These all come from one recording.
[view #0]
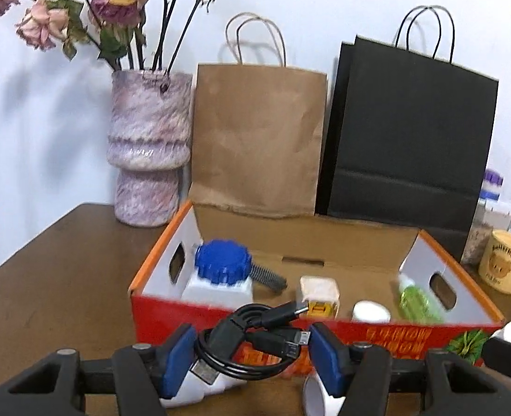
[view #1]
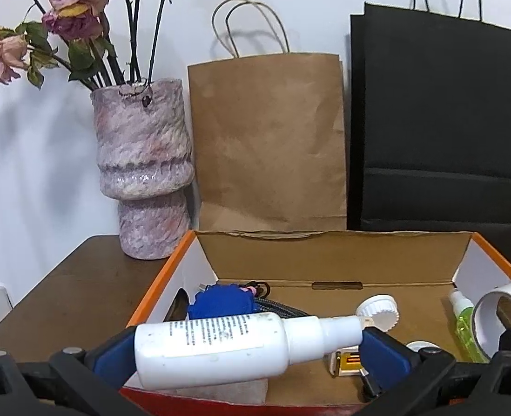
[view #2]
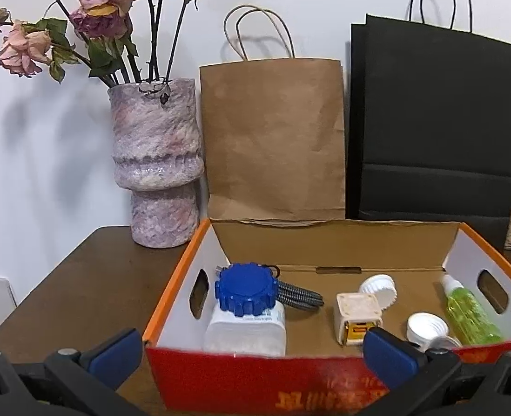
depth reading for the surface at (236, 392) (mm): 213
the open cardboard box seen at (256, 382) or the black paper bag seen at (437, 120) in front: open cardboard box
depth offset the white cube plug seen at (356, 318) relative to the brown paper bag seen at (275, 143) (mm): -201
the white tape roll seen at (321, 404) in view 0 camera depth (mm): 210
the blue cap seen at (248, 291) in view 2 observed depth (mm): 278
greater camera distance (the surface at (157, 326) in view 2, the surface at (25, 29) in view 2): surface at (25, 29) in view 2
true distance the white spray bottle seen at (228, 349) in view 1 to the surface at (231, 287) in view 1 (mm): 150
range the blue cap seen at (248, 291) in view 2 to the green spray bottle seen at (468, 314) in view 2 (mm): 221
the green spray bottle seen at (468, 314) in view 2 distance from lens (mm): 287
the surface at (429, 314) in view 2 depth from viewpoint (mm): 306
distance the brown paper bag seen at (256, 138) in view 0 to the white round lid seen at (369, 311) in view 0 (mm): 310
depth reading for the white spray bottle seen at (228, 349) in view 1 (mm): 120
